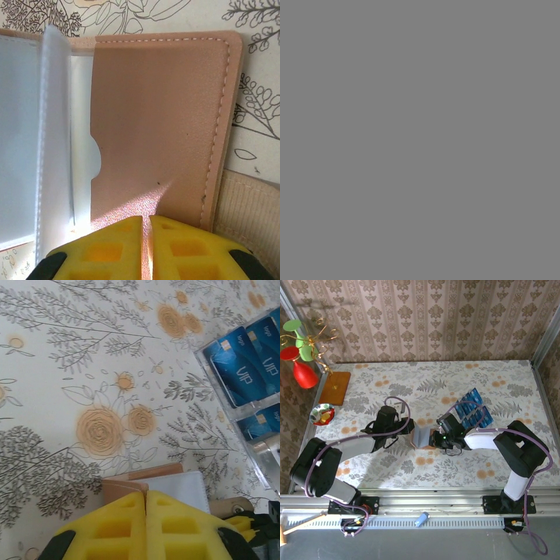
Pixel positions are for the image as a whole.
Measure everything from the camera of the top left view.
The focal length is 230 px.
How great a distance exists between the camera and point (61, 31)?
0.116 metres

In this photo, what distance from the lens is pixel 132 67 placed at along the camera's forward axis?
0.087m

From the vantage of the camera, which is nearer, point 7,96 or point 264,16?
point 264,16

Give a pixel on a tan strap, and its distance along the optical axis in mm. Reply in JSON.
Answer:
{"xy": [259, 204], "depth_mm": 69}

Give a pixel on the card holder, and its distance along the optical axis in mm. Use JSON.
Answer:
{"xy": [154, 129], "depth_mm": 85}

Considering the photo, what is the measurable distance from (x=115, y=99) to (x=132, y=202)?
44mm

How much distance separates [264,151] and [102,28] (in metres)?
0.082

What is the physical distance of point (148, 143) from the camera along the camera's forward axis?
0.088 metres

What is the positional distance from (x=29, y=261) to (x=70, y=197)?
10.0 centimetres

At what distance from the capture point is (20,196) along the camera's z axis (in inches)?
3.87

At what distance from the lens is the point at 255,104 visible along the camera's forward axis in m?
0.067

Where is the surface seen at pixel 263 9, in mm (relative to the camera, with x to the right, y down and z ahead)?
(35, -37, 62)

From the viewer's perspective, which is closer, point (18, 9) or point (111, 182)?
point (111, 182)

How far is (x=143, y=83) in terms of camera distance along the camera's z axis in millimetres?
85

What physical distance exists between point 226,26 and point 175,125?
3.5 centimetres

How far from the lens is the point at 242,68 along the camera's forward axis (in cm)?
6.8

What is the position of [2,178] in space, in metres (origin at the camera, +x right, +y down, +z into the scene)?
(-0.056, 0.015, 0.092)

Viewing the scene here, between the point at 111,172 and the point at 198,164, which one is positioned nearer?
the point at 198,164

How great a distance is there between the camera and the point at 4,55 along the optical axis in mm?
90
